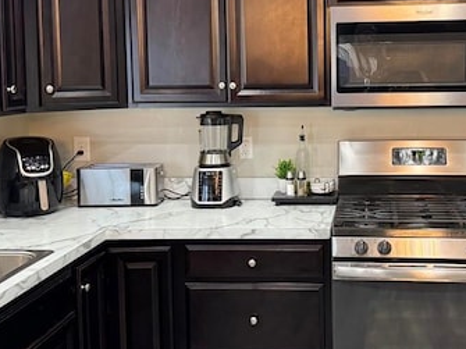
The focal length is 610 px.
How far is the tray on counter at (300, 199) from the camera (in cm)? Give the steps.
Endpoints: (271, 198), (337, 198)
True span ≈ 29.5 cm
Span in the image = 337 - 271 = 66 px
Distance = focal length * true span / span in the image = 610 * 29.5 / 66 = 272.7 cm
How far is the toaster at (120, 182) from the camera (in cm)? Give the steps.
Endpoints: (76, 186), (163, 184)
True span ≈ 39.0 cm
Span in the image = sqrt((163 - 76)^2 + (186 - 184)^2) = 87 px
Distance = focal length * true span / span in the image = 610 * 39.0 / 87 = 273.4 cm
